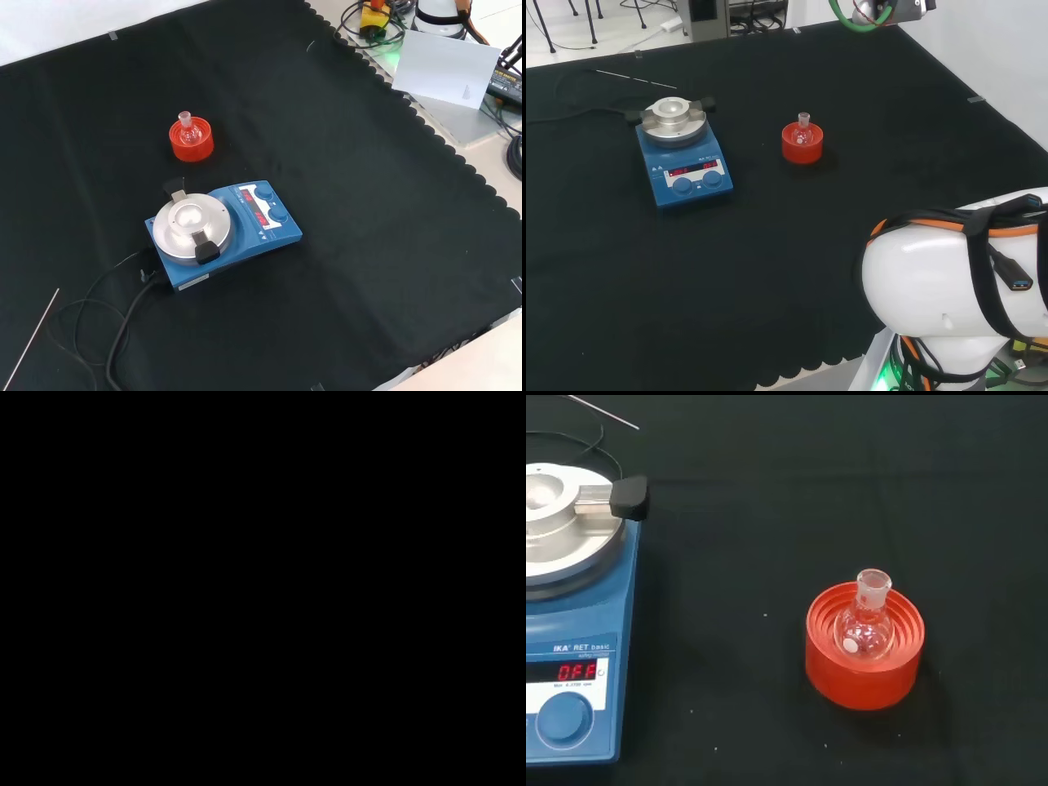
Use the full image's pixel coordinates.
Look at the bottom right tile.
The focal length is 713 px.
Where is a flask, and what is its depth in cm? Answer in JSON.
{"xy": [865, 624], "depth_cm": 56.7}
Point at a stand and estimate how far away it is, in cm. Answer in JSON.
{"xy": [862, 684], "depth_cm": 55.5}
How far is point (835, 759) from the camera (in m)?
0.543
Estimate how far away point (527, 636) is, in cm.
56.4
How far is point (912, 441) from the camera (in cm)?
86.0
